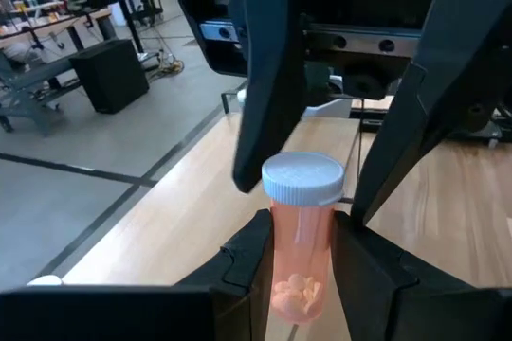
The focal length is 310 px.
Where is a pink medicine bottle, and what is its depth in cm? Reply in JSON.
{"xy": [302, 175], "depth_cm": 9.5}
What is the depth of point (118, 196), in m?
1.978
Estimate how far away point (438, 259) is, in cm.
38.5
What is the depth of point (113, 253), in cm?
26.4
